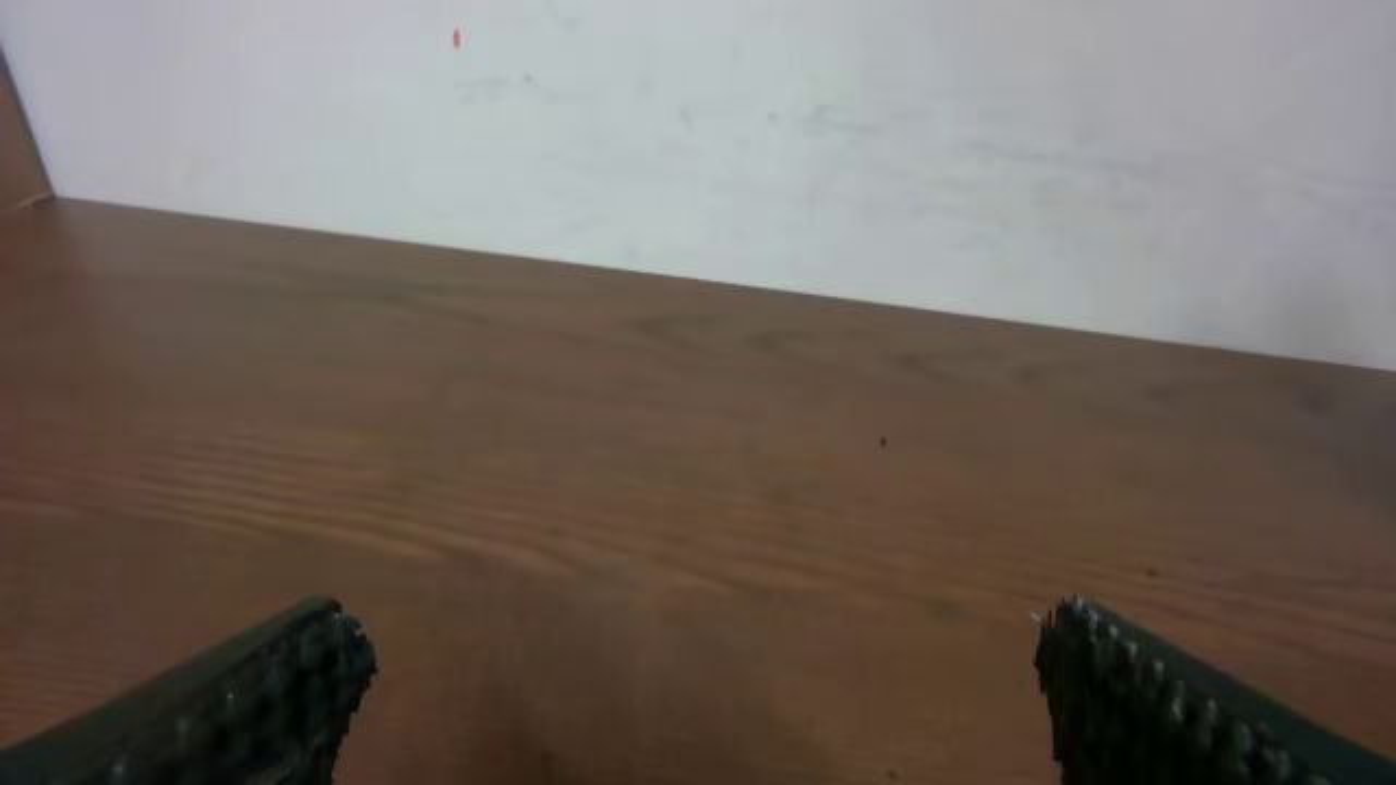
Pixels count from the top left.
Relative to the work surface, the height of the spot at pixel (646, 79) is 15.1 cm.
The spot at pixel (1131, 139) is 15.8 cm above the work surface.
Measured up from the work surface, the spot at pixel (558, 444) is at 0.0 cm.
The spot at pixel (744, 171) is 9.3 cm above the work surface.
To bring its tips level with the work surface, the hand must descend 15.9 cm.
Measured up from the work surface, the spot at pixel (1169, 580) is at 0.0 cm.
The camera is 23.8 cm above the work surface.
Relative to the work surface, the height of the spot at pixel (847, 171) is 10.4 cm.
